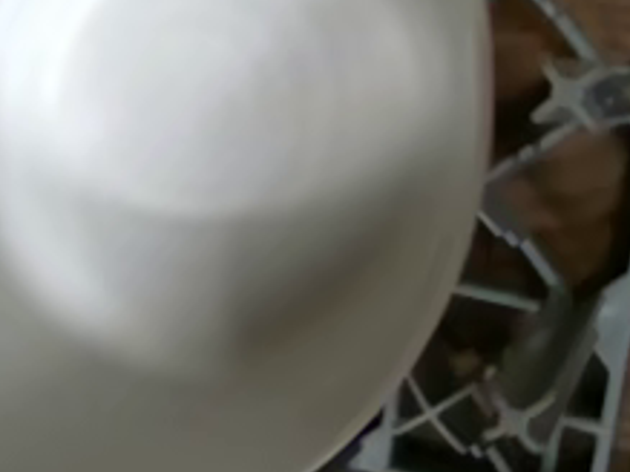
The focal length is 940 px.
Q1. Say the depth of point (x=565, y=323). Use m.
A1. 0.226

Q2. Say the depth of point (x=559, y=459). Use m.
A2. 0.234

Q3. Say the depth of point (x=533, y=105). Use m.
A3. 0.231

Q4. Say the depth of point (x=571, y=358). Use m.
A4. 0.218

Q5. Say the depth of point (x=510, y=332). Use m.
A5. 0.235

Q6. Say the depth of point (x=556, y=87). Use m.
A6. 0.222

